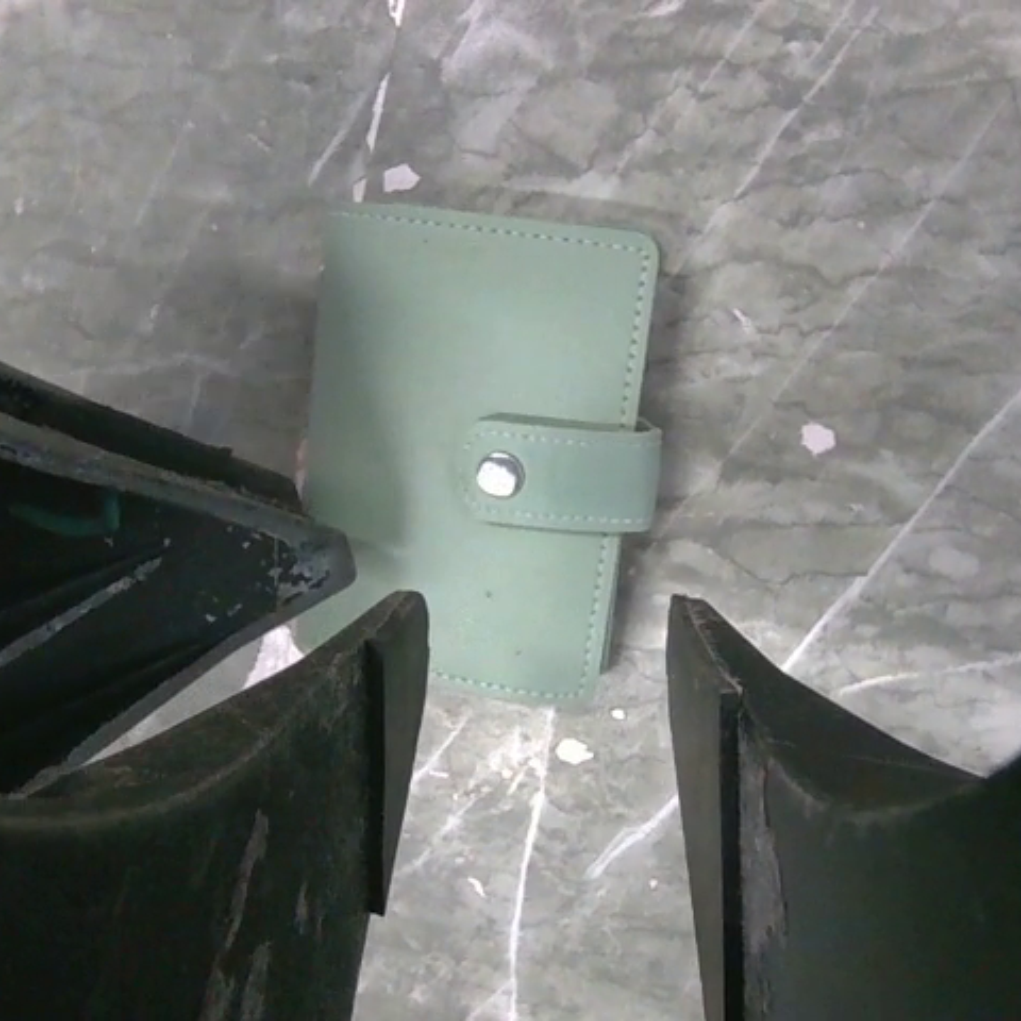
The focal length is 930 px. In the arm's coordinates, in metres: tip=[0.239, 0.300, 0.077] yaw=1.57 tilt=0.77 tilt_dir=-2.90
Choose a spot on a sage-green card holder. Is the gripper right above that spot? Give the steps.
Sage-green card holder: at (486, 445)
Where the gripper would land: (616, 558)
Offset right in the picture: about -0.028 m
Offset up in the picture: about 0.025 m
Picture right, in the arm's axes = (cos(yaw), sin(yaw)) = (cos(1.57), sin(1.57)) = (0.001, 1.000)
Picture up, in the arm's axes = (-sin(yaw), cos(yaw)) = (-1.000, 0.001)
Move = offset right * picture right + offset up * picture up = -0.028 * (0.001, 1.000) + 0.025 * (-1.000, 0.001) = (-0.025, -0.028) m
Target = tip + move = (0.239, 0.300) + (-0.025, -0.028) = (0.214, 0.272) m
Length of the move = sqrt((-0.025)^2 + (-0.028)^2) = 0.038 m
Lined up (within 0.02 m)? 0.038 >= 0.02, so no
